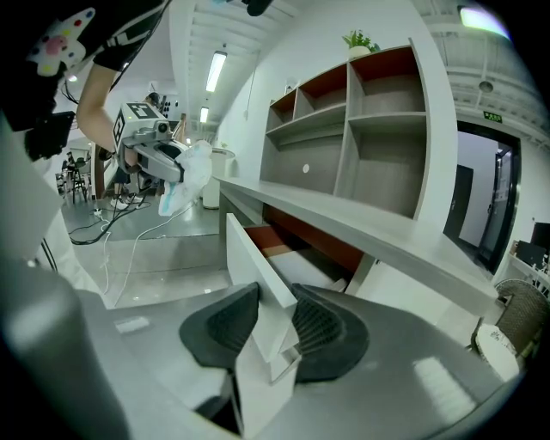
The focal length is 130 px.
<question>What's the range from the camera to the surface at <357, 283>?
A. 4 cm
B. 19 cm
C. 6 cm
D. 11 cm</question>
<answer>D. 11 cm</answer>
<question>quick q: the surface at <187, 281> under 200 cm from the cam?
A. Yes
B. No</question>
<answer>A. Yes</answer>
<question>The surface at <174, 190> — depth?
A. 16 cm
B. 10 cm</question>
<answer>A. 16 cm</answer>
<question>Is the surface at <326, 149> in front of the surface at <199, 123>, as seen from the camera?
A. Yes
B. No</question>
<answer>A. Yes</answer>
